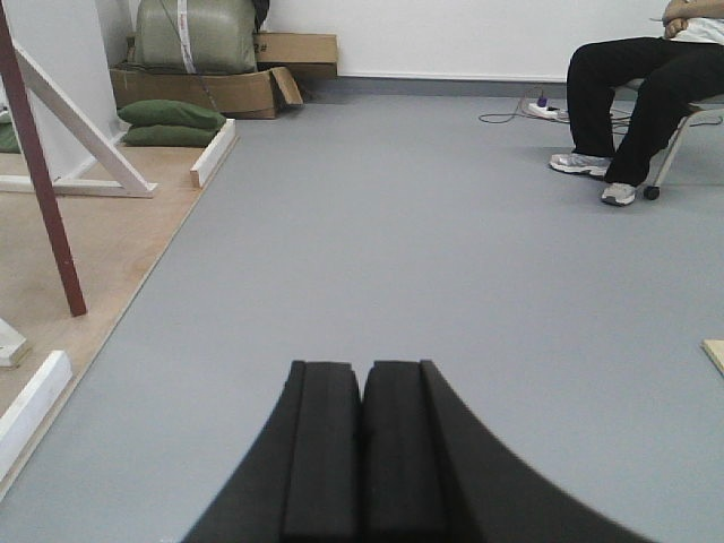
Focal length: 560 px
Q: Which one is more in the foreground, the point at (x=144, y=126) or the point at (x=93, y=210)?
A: It looks like the point at (x=93, y=210) is nearer.
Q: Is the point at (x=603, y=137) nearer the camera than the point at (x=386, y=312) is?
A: No.
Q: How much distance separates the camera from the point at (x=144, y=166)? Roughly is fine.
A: 2.5 m or so.
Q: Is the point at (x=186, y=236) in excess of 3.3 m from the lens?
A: No.
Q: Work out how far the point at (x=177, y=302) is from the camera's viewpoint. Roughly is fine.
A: 1.7 m from the camera.
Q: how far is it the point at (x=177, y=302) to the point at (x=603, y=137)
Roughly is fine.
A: Best guess: 1.9 m.
